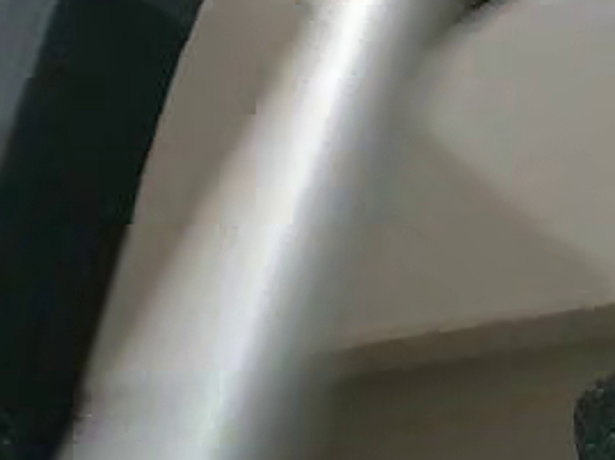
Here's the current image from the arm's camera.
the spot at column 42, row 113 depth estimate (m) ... 0.616
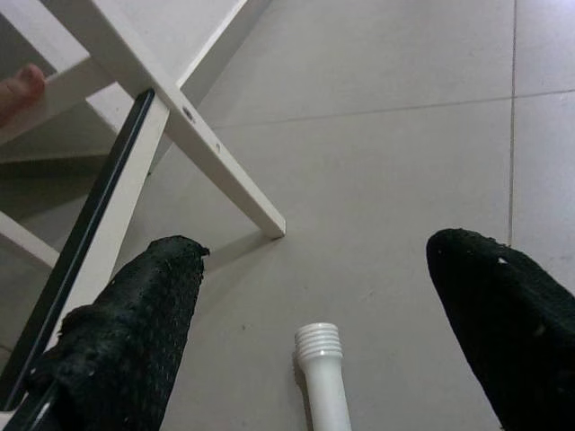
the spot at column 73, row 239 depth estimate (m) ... 0.238
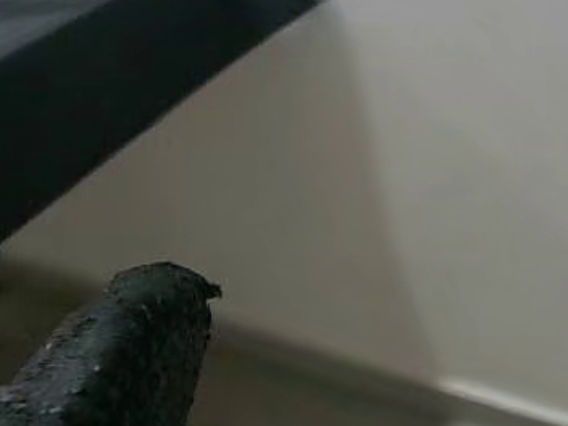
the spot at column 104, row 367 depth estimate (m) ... 0.071
